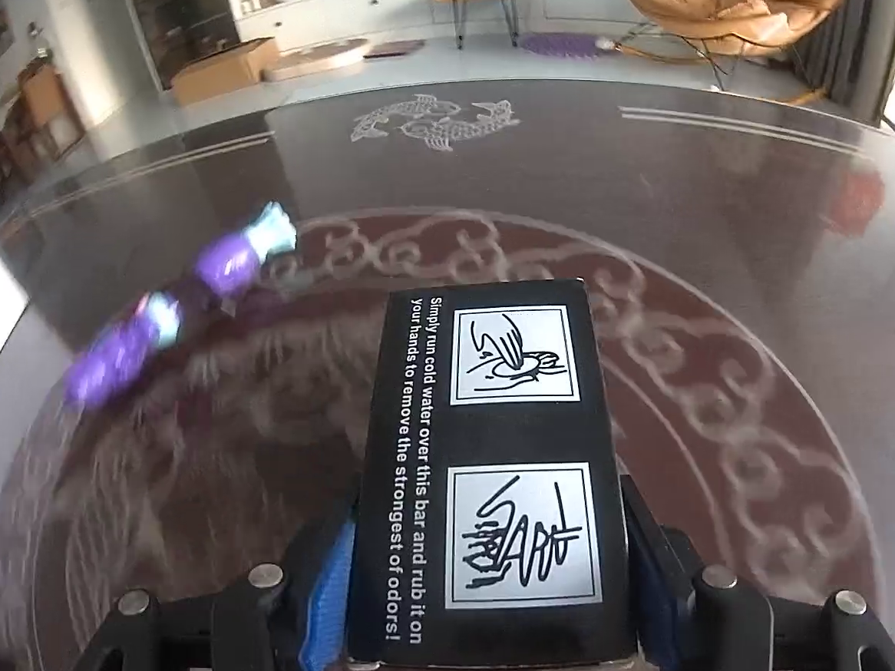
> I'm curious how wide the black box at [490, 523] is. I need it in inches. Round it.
Roughly 2 in
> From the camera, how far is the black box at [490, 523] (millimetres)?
Roughly 84 mm
